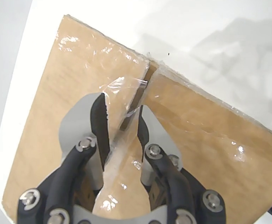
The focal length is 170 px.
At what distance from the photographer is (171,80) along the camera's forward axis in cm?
13.5

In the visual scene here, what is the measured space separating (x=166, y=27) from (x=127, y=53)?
195 mm

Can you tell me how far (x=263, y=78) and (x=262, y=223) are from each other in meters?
0.485

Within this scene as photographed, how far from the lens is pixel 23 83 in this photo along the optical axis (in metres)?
0.445

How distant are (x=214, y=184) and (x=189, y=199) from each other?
84mm

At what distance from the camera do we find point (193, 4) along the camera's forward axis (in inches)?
10.73

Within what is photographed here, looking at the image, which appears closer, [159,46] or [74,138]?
[74,138]

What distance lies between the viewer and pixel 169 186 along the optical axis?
78mm

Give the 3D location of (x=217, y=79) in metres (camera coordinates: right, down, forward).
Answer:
(0.126, -0.050, 0.270)

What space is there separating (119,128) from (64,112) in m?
0.064

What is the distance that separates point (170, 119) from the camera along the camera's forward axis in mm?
137

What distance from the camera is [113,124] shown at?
0.144 metres

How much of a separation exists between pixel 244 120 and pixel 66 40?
0.563ft

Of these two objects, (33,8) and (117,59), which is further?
(33,8)

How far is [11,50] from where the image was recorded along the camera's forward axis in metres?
1.368

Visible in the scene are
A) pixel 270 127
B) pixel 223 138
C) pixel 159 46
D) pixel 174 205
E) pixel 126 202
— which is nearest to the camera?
pixel 174 205

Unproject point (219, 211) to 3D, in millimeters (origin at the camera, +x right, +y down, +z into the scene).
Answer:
(36, 43, 74)

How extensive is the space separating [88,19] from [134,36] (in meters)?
0.118

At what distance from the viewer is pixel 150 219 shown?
6.6 centimetres

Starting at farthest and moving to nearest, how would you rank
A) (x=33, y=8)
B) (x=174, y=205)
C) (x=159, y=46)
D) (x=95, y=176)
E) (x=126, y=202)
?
(x=33, y=8), (x=159, y=46), (x=126, y=202), (x=95, y=176), (x=174, y=205)

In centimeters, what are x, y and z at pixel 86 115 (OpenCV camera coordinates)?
(-3.1, 0.2, 10.4)

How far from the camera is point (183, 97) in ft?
0.440

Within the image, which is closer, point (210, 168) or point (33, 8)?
point (210, 168)
